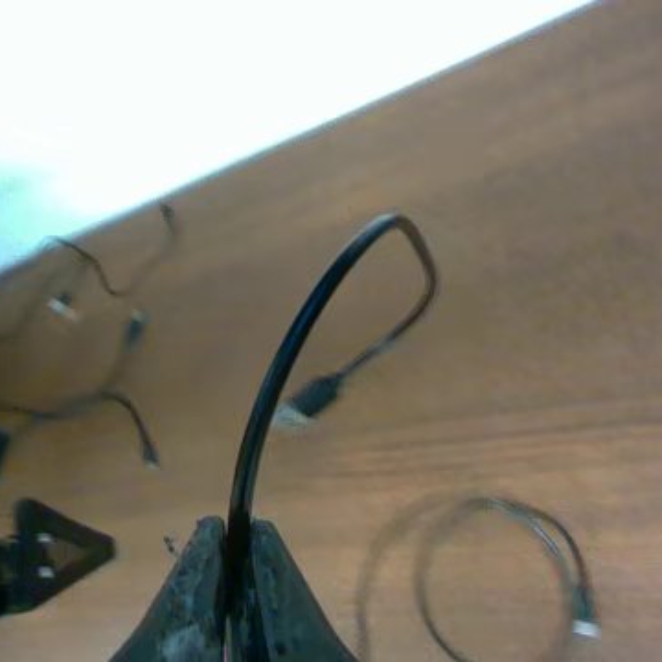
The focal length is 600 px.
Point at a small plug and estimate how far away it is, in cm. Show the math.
Location: (315, 396)
Endpoints: (282, 425), (337, 378)
Size in pixels = √((337 - 282)² + (425 - 378)²) = 72 px
Real size ≈ 7.3 cm
Distance = focal length × real size / size in pixels = 600 × 7.3 / 72 = 60.8 cm
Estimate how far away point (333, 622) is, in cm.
49.4
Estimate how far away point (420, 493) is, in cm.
49.3
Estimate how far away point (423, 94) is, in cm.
64.0
